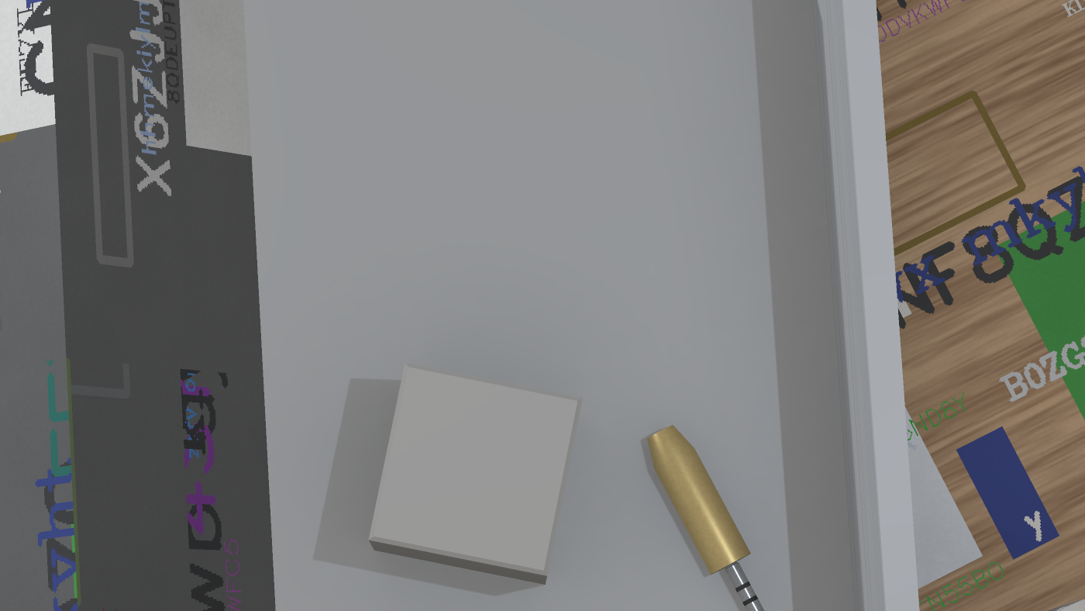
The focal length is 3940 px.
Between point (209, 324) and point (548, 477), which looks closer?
point (209, 324)

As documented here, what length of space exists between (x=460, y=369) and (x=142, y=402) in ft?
0.512

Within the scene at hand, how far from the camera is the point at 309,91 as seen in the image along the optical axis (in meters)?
0.909

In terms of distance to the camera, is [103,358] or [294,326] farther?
[294,326]

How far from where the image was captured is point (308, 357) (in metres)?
0.901

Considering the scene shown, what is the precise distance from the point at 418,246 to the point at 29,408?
17.7cm

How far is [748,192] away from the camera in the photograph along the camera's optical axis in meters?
0.907

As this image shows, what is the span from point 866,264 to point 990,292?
8.3 centimetres

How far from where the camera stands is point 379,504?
2.814ft

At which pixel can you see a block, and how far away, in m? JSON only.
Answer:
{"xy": [475, 473], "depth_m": 0.858}

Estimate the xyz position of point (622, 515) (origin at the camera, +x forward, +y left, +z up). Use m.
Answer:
(0.897, -0.018, -0.048)

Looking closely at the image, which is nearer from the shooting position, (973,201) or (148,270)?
(148,270)

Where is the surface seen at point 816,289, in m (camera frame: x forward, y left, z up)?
(0.904, -0.063, 0.004)

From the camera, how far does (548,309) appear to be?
35.55 inches

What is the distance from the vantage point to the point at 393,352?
2.957ft

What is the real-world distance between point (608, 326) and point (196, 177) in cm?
15.3

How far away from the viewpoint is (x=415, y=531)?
33.73 inches

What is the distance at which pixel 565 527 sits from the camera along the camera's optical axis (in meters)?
0.897
